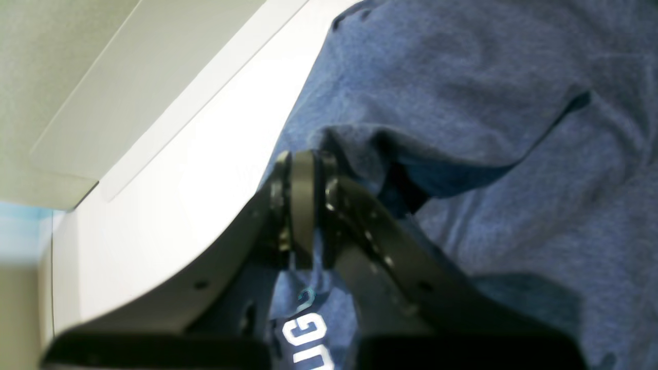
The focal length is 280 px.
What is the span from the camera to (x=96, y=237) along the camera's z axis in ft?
1.43

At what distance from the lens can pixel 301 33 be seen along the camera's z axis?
31.4 centimetres

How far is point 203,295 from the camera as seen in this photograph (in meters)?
0.06

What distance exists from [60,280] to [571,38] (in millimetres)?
706

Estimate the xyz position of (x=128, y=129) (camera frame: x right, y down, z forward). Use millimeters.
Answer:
(-286, -81, 402)

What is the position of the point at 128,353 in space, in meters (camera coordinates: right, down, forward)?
(-0.026, 0.022, 0.036)

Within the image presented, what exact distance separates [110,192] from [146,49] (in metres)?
0.24

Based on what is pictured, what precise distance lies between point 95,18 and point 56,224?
42.8 cm

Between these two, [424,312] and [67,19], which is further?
[67,19]

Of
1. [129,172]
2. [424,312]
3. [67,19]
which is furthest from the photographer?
[129,172]

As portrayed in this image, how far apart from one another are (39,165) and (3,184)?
59 mm

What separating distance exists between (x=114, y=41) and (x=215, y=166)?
0.18 meters

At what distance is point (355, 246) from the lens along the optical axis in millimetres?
82

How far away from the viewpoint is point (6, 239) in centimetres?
47.8

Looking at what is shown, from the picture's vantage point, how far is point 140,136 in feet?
1.37

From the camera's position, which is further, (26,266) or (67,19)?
(26,266)

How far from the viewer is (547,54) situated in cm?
16.7

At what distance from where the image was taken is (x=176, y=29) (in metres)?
0.33

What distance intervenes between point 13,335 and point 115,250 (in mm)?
253

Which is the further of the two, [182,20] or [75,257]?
[75,257]

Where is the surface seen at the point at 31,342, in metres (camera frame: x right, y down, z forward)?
(-0.487, 0.258, 0.450)

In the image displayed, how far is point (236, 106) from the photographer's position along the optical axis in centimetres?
33.7

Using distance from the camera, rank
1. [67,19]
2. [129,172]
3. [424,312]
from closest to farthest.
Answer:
[424,312], [67,19], [129,172]
